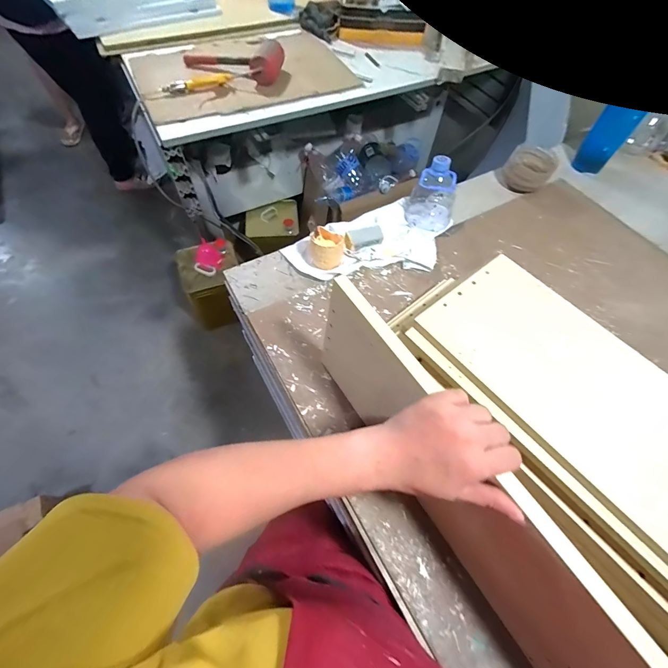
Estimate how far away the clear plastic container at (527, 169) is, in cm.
76.4
